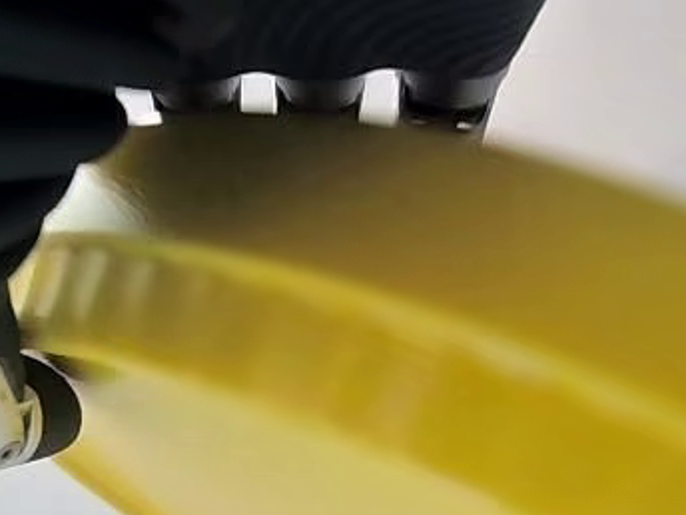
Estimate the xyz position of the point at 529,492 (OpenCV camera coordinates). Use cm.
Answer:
(2.3, 3.0, 7.8)

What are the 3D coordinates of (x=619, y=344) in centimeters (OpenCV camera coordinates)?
(3.1, 1.0, 7.4)

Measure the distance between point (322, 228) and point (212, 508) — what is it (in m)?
0.165

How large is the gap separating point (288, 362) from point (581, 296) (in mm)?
37

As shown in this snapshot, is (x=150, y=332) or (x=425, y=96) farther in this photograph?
(x=425, y=96)

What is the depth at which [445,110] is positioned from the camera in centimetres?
12.2

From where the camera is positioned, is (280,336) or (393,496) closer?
(280,336)

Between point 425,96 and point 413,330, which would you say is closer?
point 413,330

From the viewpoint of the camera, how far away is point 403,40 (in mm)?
96

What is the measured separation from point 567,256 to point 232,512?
166 millimetres

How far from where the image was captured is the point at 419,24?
9.2 centimetres

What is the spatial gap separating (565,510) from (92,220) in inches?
3.01

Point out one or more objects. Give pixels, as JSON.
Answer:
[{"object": "plate", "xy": [507, 422]}]

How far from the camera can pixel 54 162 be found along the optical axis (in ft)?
0.196

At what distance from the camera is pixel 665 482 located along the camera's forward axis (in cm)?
8.0

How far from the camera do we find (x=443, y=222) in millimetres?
83

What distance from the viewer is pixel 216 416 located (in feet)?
0.449

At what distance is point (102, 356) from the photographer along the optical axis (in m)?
0.089
